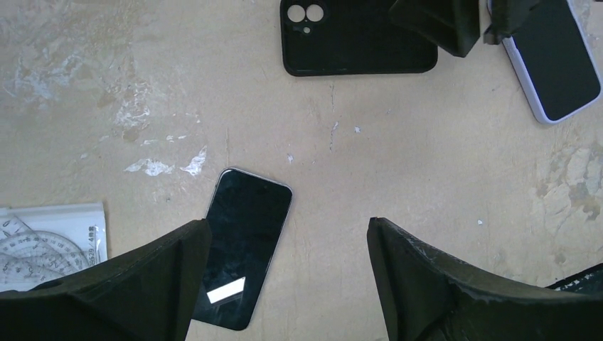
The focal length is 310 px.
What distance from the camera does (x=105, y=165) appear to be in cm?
26.9

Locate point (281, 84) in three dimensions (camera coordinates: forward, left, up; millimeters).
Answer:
(286, 23, 83)

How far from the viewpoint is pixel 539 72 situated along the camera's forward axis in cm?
30.7

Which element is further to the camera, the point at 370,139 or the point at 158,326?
the point at 370,139

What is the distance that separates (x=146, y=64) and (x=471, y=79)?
0.314 m

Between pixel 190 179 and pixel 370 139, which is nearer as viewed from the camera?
pixel 190 179

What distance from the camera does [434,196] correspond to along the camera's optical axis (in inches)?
12.23

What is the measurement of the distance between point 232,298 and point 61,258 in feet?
0.501

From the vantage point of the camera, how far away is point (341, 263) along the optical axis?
301 mm

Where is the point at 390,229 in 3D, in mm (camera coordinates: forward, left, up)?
(120, -33, -22)

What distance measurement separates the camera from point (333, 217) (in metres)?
0.298

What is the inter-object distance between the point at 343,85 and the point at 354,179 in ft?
0.299

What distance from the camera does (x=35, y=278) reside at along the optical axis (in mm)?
263

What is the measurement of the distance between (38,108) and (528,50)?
18.16 inches

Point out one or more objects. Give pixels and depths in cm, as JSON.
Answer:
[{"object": "bagged protractor", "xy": [49, 237], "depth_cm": 26.3}]

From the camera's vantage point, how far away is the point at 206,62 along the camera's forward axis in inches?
10.89

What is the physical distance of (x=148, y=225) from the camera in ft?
0.906

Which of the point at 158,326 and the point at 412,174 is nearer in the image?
the point at 158,326
